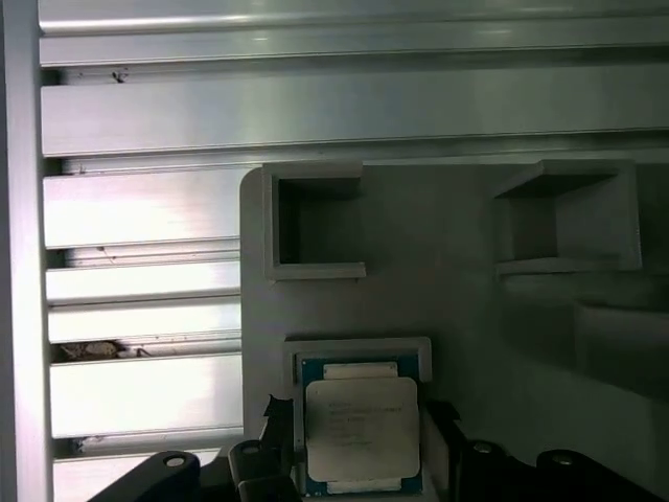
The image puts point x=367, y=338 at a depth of 172mm.
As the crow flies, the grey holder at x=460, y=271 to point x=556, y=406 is 71mm.
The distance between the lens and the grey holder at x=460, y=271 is 174mm.
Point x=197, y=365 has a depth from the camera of 175mm.
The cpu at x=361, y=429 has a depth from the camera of 155mm.
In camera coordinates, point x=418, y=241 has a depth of 174mm.
